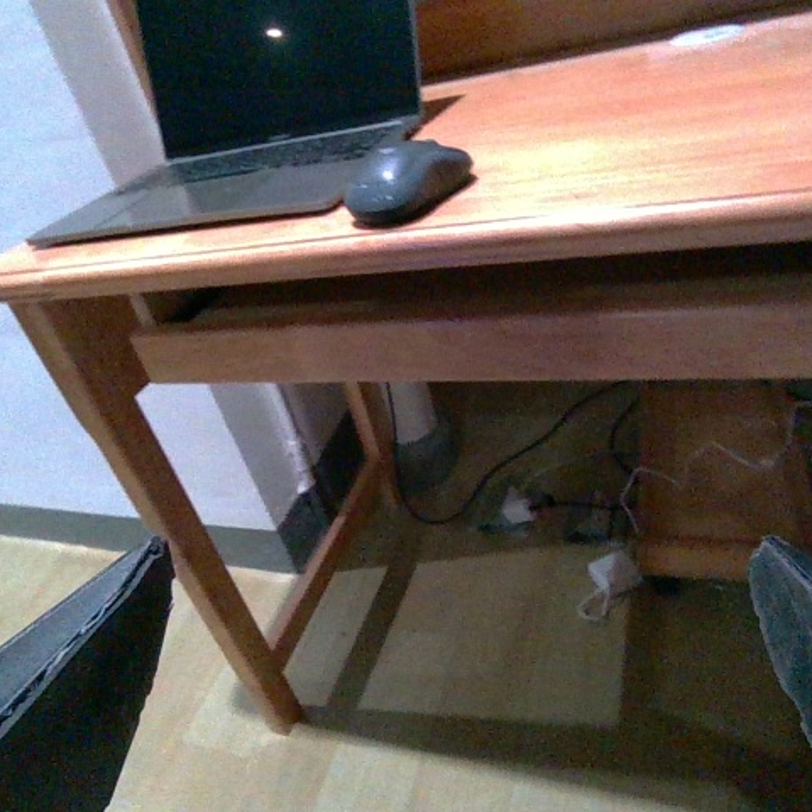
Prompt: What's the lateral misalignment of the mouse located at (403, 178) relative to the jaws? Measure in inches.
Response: left 0.3

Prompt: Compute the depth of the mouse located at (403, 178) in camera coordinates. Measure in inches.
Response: 15.6

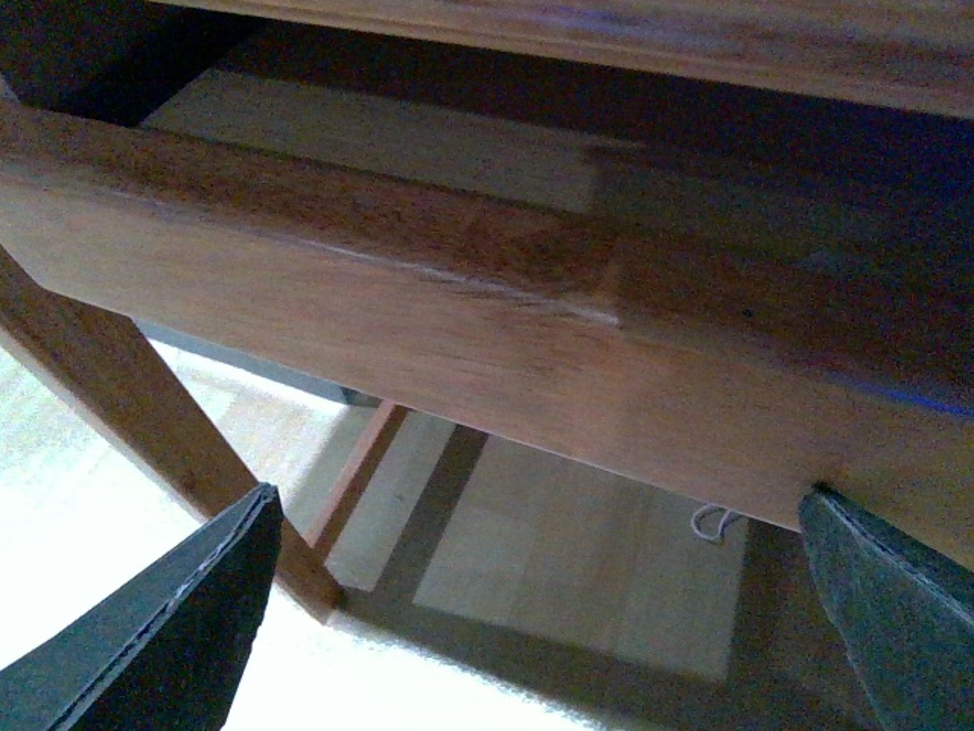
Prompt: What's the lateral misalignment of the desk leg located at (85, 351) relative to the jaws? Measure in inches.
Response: left 8.4

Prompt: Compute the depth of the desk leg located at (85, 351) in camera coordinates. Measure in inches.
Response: 12.0

